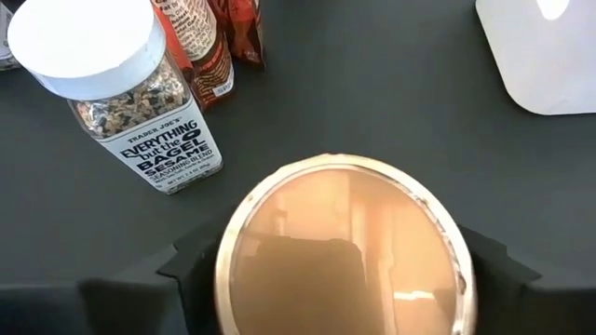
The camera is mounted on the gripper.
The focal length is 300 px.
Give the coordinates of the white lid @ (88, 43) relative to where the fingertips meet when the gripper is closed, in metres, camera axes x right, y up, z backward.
(-0.078, 0.059, 0.014)
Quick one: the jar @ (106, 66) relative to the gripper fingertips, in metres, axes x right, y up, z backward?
(-0.071, 0.051, 0.016)
